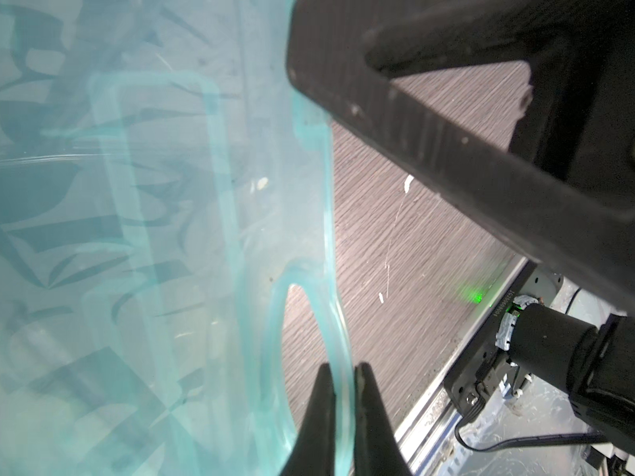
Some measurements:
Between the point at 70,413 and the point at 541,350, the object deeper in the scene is the point at 541,350.
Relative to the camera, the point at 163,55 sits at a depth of 4.5 inches.
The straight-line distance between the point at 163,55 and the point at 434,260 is 8.3 inches.
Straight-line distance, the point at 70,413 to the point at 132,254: 2.7 inches.
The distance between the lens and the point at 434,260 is 8.5 inches.
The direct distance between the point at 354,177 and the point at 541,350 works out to 9.0 inches.
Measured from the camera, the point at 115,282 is 4.8 inches away.
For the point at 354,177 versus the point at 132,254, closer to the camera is the point at 132,254.
